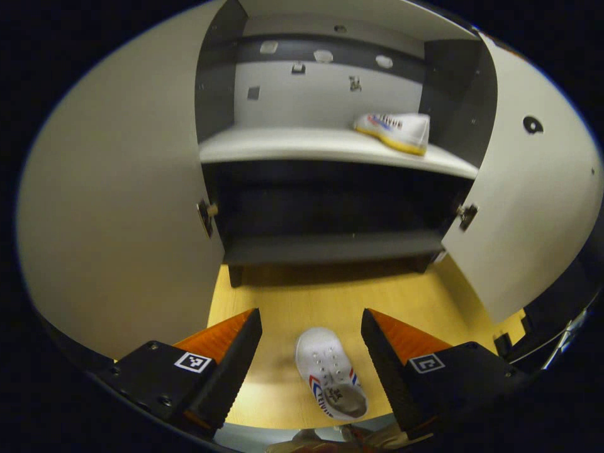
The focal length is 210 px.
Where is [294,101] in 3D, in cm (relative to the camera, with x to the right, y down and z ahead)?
(-2.4, -36.5, 42.7)

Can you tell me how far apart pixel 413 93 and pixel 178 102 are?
1.915 ft

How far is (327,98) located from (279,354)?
65.3 centimetres

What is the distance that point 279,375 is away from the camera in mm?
244

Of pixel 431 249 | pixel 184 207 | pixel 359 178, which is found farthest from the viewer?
pixel 359 178

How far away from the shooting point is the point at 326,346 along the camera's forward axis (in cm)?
26.2

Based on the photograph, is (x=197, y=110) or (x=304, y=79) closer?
(x=197, y=110)

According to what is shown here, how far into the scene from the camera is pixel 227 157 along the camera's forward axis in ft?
0.854

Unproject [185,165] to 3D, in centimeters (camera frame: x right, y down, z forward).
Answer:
(-14.9, -8.7, 21.4)

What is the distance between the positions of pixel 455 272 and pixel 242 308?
0.542m

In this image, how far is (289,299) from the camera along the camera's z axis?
37.6 centimetres

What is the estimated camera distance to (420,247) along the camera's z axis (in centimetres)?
35.7

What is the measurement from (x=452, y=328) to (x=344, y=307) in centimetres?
26.5

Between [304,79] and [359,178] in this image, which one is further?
[359,178]

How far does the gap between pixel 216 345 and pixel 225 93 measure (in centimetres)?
50.6

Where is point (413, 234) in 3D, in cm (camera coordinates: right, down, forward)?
(24.3, 1.9, 39.1)

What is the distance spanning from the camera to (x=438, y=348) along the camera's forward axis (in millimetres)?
69

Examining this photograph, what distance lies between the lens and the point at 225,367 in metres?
0.066

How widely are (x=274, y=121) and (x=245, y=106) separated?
0.303 ft

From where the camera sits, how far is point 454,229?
304 millimetres

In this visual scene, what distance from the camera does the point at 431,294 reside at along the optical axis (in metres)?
0.373

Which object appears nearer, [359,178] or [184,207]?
[184,207]

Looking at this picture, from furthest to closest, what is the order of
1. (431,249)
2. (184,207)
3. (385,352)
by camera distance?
(431,249), (184,207), (385,352)
